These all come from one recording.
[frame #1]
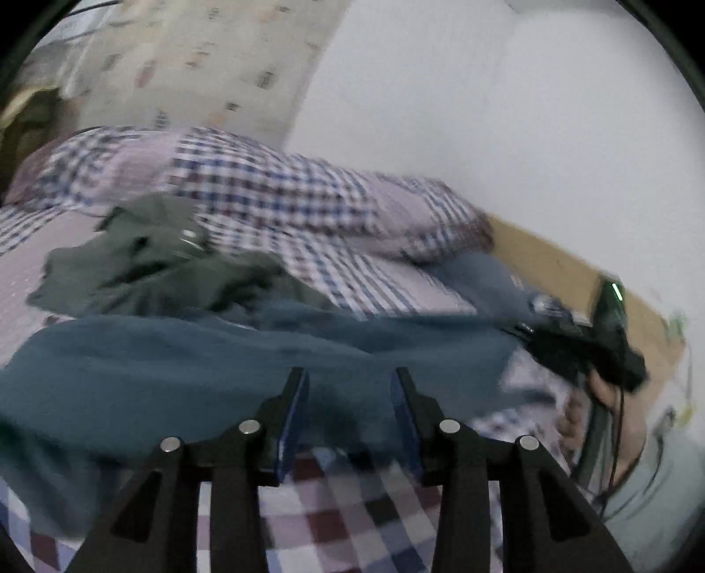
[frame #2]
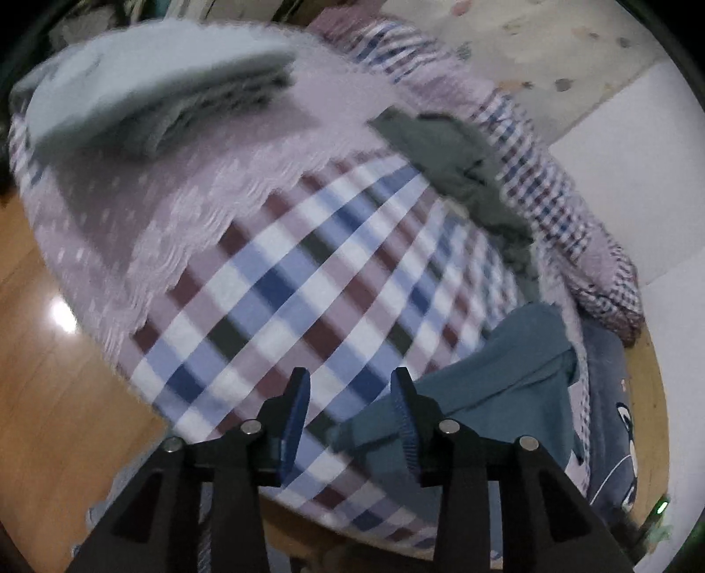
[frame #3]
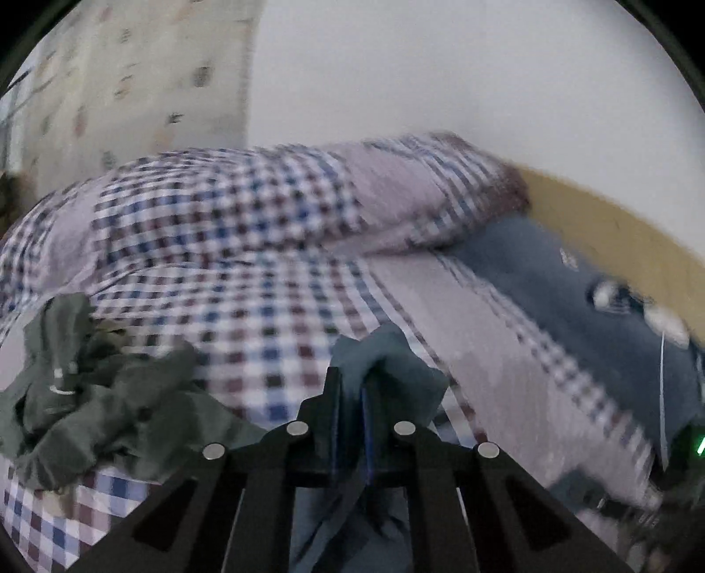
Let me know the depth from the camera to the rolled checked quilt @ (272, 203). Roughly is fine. 552 mm.
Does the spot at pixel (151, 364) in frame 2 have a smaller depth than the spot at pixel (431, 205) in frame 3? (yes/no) Yes.
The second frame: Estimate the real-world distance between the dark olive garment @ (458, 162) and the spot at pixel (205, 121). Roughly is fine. 380 mm.
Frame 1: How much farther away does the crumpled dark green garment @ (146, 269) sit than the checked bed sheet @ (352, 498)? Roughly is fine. 80 mm.
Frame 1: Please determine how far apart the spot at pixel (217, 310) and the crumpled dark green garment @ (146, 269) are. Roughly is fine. 109 mm.
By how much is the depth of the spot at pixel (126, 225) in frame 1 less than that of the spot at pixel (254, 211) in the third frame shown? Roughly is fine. 255 mm.
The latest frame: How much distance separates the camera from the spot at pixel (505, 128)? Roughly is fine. 869 mm.
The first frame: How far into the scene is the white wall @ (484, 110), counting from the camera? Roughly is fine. 1229 mm.
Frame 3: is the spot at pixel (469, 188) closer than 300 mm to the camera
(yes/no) No.
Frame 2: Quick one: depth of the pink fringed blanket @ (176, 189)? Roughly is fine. 165 mm.
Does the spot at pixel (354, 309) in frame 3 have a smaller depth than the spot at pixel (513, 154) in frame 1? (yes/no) Yes.
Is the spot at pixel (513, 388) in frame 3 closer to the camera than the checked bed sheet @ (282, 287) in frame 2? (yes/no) No.
